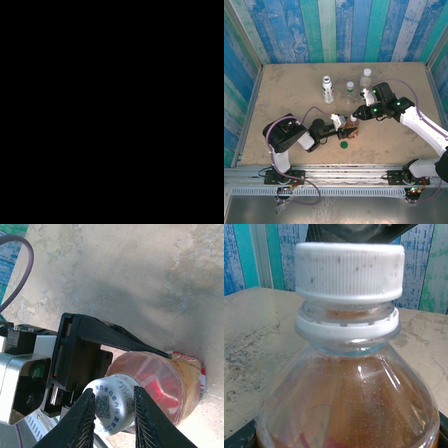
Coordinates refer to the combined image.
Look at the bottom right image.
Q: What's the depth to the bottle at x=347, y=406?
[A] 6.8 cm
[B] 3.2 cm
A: A
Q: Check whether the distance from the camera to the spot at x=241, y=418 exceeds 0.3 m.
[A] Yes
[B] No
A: B
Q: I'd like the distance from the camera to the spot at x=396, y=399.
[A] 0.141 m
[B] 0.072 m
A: B
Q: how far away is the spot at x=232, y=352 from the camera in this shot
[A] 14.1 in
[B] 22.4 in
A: A
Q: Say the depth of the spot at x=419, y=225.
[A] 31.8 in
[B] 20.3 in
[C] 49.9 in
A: B
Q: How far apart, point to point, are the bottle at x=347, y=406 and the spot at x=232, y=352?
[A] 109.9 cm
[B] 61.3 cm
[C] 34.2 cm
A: C
